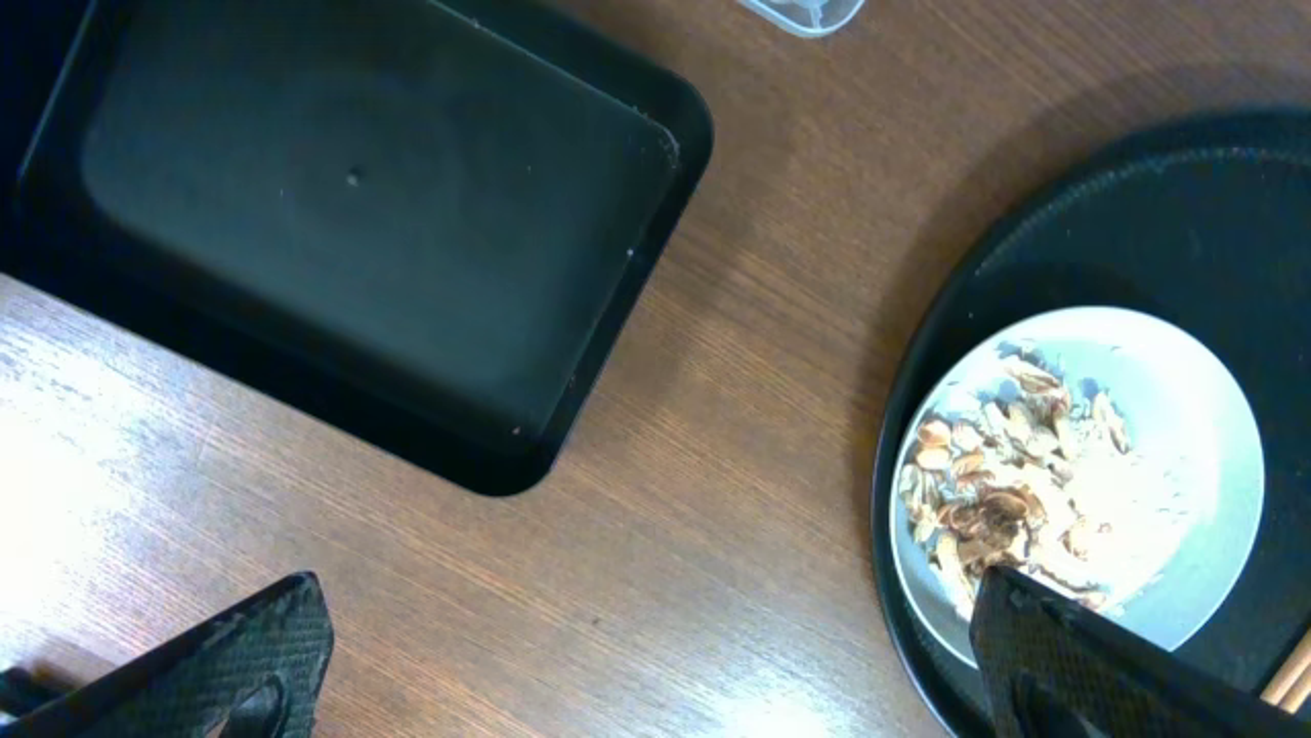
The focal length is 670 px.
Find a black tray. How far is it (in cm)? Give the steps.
Pixel: (357, 187)
Endpoints: (75, 46), (632, 306)
Size in pixels = sqrt((632 - 75)^2 + (306 - 46)^2) = 615 px
Actual size: about 25.6 cm
Distance = focal length * actual size / size in pixels = 670 * 25.6 / 615 = 27.9 cm
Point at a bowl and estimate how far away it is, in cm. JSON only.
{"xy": [1113, 349], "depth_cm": 32.3}
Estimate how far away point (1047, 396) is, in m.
0.320
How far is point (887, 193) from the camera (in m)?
0.313
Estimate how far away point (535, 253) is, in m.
0.302
